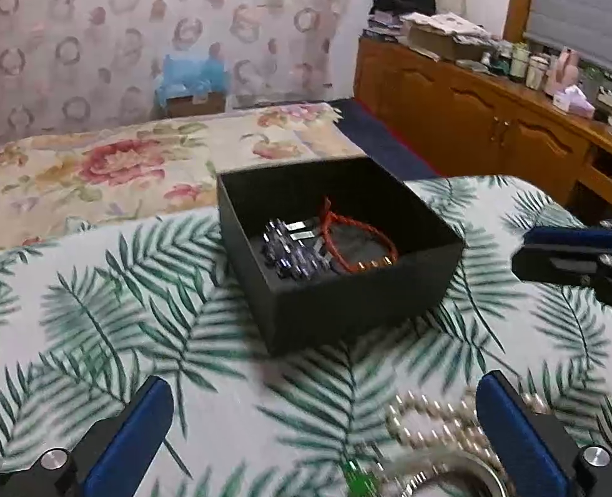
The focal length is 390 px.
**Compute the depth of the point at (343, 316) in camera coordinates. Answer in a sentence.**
The point at (343, 316) lies at roughly 214 mm from the camera.

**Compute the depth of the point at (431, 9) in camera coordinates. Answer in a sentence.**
The point at (431, 9) lies at roughly 1767 mm from the camera.

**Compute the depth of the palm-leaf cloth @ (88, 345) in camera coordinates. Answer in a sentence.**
The palm-leaf cloth @ (88, 345) lies at roughly 209 mm from the camera.

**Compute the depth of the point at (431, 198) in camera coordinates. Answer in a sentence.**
The point at (431, 198) lies at roughly 373 mm from the camera.

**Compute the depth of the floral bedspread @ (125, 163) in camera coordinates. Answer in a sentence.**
The floral bedspread @ (125, 163) lies at roughly 1012 mm from the camera.

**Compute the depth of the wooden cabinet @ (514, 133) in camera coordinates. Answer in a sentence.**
The wooden cabinet @ (514, 133) lies at roughly 1281 mm from the camera.

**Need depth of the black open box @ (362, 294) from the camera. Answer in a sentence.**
From the lens, the black open box @ (362, 294) is about 207 mm away.

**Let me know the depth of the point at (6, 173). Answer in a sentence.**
The point at (6, 173) has a depth from the camera of 889 mm.

